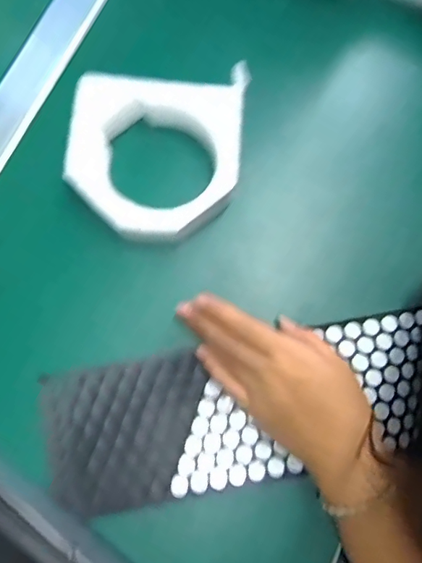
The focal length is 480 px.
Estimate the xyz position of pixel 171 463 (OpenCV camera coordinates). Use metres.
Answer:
(-0.027, 0.126, 0.331)

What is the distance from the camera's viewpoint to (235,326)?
0.318m

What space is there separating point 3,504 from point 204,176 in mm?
275

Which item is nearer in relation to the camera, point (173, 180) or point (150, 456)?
point (150, 456)

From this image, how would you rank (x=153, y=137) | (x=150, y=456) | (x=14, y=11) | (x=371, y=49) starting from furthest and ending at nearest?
(x=14, y=11)
(x=371, y=49)
(x=153, y=137)
(x=150, y=456)

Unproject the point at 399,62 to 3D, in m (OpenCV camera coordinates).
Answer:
(0.177, -0.206, 0.445)

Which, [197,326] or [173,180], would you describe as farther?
[173,180]

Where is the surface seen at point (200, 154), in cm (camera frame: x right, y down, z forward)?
(-0.9, -10.5, 39.0)

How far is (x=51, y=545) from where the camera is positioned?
11.10 inches

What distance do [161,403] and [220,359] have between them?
0.174 feet

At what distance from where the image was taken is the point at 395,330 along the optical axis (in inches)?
13.75

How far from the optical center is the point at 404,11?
0.422 metres

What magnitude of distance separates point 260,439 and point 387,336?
0.119 m

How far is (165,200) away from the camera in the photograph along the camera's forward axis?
0.405m

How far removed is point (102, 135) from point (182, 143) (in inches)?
2.49

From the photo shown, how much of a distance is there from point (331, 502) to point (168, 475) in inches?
4.30

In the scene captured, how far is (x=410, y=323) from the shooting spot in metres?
0.351

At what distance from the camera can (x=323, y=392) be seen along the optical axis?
29.8 centimetres

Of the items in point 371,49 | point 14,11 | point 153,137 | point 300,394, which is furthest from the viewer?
point 14,11

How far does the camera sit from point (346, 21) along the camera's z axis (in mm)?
443

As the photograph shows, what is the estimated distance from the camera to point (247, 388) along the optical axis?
12.56 inches

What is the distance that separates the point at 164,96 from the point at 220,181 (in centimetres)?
7.7
